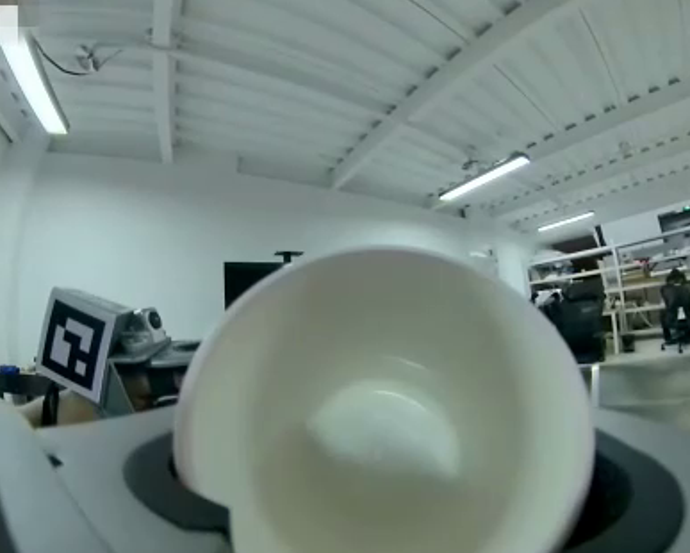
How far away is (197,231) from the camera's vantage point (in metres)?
2.760

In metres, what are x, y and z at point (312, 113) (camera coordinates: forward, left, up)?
(2.261, 0.333, 1.492)

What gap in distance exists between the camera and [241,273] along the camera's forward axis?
2.443 metres

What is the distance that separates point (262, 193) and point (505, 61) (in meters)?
2.818

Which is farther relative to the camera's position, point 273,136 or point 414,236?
point 414,236

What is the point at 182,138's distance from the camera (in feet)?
8.015

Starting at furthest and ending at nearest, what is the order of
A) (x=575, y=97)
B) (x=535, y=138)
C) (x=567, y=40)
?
(x=535, y=138) > (x=575, y=97) > (x=567, y=40)

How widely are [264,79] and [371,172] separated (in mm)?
1904

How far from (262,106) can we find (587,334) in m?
4.008

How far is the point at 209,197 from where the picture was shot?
2.848 metres

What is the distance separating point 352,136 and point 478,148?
1.559m

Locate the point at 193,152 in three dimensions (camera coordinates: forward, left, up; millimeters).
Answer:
(2736, 1740, 1356)

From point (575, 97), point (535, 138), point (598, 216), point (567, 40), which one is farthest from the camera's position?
point (598, 216)

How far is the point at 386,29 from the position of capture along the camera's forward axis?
54.36 inches

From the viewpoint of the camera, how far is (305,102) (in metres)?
2.116

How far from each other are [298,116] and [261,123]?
0.380m

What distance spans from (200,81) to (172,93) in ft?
0.836

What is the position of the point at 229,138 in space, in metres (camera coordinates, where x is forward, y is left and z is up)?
(2.538, 1.229, 1.395)

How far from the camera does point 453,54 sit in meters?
1.535

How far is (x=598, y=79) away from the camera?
4.644 ft

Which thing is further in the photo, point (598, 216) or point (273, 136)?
point (598, 216)

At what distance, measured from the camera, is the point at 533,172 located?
3.250 meters
